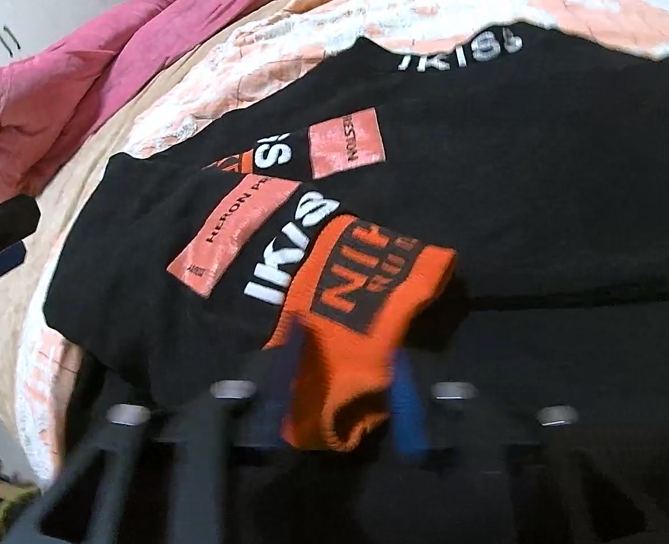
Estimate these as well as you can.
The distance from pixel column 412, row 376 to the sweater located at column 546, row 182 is 104 mm.
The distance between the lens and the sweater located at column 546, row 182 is 128 mm.
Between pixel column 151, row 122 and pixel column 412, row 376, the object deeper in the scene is pixel column 151, row 122.
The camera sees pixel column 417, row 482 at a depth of 96 mm.
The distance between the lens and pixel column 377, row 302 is 114 mm.
